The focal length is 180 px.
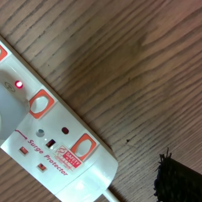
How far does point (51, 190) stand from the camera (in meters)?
0.164

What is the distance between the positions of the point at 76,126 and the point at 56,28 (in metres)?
0.089

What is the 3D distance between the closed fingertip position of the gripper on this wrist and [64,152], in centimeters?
6.6

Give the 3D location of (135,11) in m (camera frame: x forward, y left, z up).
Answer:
(0.165, -0.030, 0.078)

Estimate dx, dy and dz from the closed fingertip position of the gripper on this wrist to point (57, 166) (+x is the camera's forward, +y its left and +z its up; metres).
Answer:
(0.065, 0.023, -0.024)

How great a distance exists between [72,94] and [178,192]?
115mm

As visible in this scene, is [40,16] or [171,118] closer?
[40,16]

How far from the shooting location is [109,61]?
0.562 ft

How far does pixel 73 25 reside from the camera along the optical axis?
0.158 m

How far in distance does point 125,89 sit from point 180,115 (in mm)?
63

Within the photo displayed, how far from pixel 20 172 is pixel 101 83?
126 millimetres

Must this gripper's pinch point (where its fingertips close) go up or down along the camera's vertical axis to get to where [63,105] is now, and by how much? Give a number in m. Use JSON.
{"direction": "up", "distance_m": 0.030}

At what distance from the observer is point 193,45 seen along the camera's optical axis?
18.1cm

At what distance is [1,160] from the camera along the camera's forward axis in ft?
0.576

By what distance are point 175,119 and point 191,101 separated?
2.2cm

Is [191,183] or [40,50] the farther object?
[40,50]

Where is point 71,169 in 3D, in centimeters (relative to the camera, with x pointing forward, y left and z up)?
(16.1, 2.7, -6.2)

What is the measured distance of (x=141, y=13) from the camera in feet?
0.547

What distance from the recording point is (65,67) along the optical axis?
0.543 feet

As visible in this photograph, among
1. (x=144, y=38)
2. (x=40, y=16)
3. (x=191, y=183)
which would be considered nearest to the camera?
(x=191, y=183)

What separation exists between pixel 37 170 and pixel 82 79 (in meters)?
0.093

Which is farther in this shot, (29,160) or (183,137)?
(183,137)

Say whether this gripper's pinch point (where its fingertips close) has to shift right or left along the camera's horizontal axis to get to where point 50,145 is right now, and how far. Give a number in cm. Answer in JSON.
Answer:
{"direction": "left", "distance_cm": 2.9}

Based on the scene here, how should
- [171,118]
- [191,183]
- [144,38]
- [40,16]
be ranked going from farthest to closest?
[171,118] > [144,38] > [40,16] > [191,183]

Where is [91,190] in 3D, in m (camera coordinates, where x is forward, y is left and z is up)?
(0.170, 0.010, -0.083)

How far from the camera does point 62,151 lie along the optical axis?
0.156m

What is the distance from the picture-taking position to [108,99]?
0.589 ft
